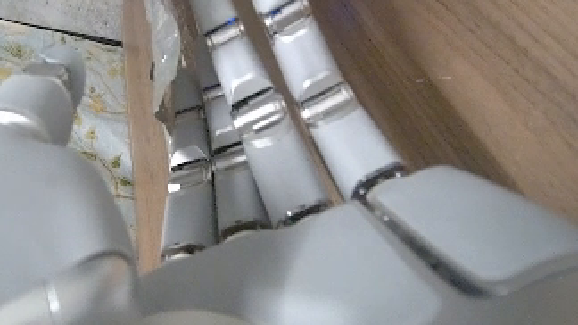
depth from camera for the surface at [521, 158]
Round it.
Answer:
About 24 cm
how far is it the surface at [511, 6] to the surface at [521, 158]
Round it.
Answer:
About 8 cm
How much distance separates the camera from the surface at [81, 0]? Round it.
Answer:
About 93 cm
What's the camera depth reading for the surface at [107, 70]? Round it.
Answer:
About 87 cm
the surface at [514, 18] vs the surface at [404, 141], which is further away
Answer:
The surface at [404, 141]
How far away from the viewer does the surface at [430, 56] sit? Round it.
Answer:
About 29 cm
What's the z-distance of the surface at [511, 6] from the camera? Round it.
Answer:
About 26 cm
